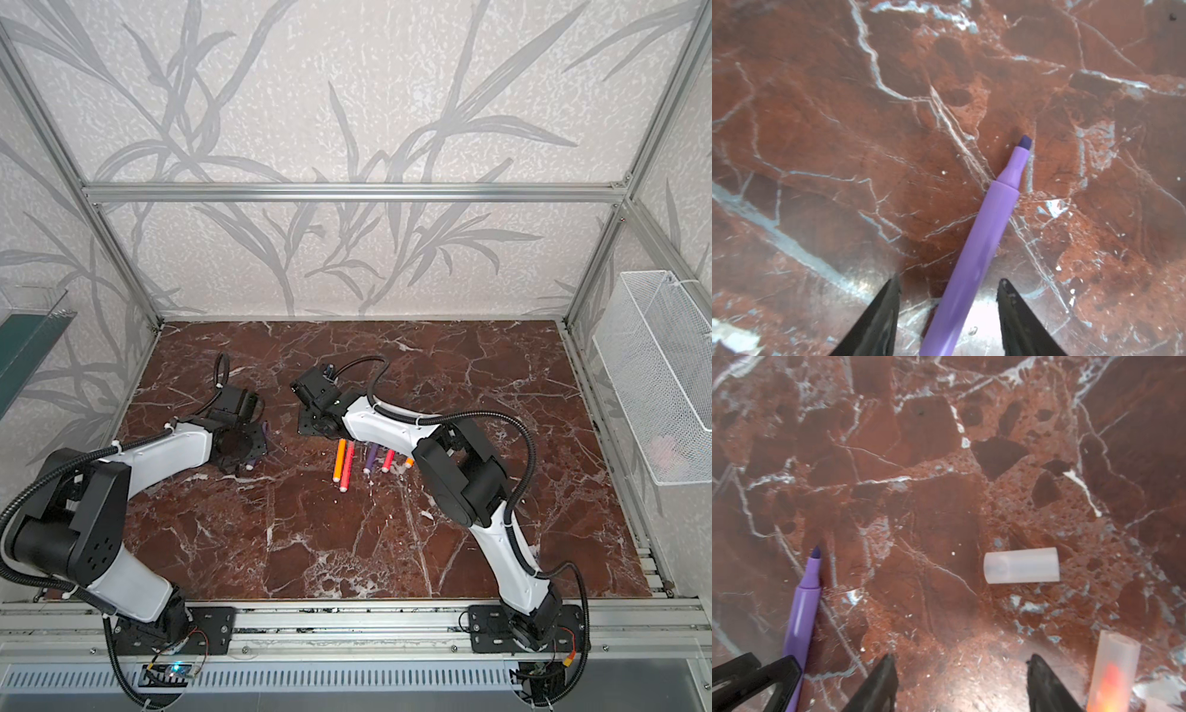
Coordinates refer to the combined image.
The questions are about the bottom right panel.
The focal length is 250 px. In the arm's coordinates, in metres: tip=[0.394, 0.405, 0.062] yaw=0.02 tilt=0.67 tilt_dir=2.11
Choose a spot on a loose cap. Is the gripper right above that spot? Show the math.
Loose cap: at (1022, 565)
Where the gripper would land: (986, 630)
Offset right in the image ≈ 0.023 m
Offset up in the image ≈ 0.035 m
Image right, in the arm's axes = (cos(yaw), sin(yaw)) = (cos(0.02), sin(0.02)) = (1.000, 0.020)
Image up, in the arm's axes = (-sin(yaw), cos(yaw)) = (-0.020, 1.000)
Move = offset right × image right + offset up × image up = 0.023 × (1.000, 0.020) + 0.035 × (-0.020, 1.000) = (0.022, 0.035) m
Target = tip + move = (0.394, 0.405) + (0.022, 0.035) = (0.416, 0.440) m
Length of the move = √(0.022² + 0.035²) = 0.041 m
Lined up (within 0.02 m)? 0.041 ≥ 0.02, so no
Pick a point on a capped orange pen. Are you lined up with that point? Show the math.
Capped orange pen: at (1111, 679)
Where the gripper would land: (986, 630)
Offset right in the image ≈ 0.059 m
Offset up in the image ≈ -0.012 m
Image right, in the arm's axes = (cos(yaw), sin(yaw)) = (cos(0.02), sin(0.02)) = (1.000, 0.020)
Image up, in the arm's axes = (-sin(yaw), cos(yaw)) = (-0.020, 1.000)
Move = offset right × image right + offset up × image up = 0.059 × (1.000, 0.020) + (-0.012) × (-0.020, 1.000) = (0.059, -0.011) m
Target = tip + move = (0.394, 0.405) + (0.059, -0.011) = (0.453, 0.394) m
Length of the move = √(0.059² + (-0.011)²) = 0.060 m
Lined up (within 0.02 m)? 0.060 ≥ 0.02, so no
